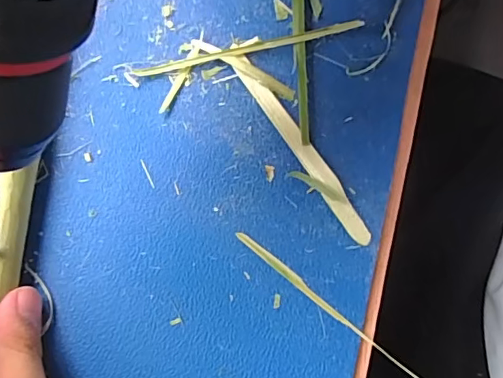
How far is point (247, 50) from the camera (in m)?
0.217
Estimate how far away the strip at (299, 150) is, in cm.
21.2
